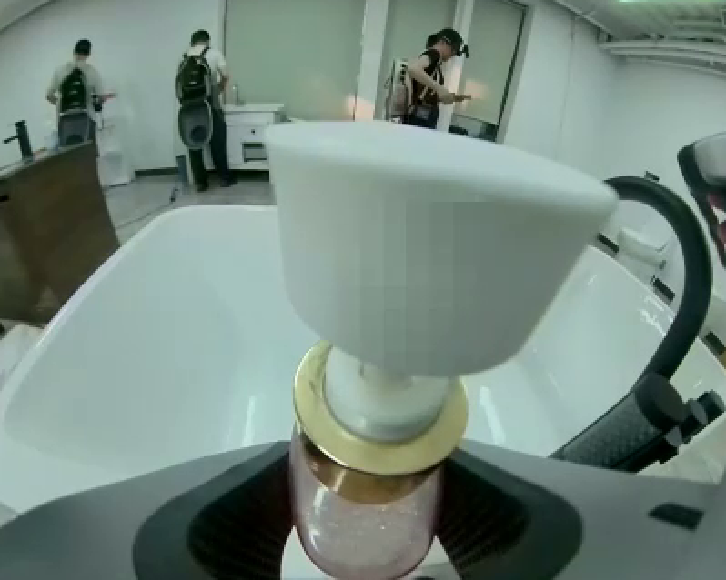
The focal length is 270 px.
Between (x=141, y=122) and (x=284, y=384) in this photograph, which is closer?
(x=284, y=384)

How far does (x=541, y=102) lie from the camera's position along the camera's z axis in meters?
2.786

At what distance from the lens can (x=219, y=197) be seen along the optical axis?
2.462m

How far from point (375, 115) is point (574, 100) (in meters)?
2.647

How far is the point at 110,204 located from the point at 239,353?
9.383 feet

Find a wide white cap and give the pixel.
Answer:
(423, 250)

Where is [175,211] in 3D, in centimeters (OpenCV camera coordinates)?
(-50.1, -21.8, 64.1)

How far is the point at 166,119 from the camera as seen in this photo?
100.94 inches

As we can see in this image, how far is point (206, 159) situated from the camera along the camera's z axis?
8.234ft

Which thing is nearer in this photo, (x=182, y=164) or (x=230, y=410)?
(x=230, y=410)

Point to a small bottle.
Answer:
(364,504)

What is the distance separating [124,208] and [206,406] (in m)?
2.718

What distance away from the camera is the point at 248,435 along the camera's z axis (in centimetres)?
63.0

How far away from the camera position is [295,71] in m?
2.665

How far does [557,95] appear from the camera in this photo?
2.716 meters

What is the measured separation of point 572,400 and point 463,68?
3665 millimetres

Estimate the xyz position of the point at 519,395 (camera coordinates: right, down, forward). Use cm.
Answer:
(55.7, 36.6, 86.0)

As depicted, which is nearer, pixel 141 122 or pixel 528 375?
pixel 528 375

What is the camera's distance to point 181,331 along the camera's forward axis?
1.878ft
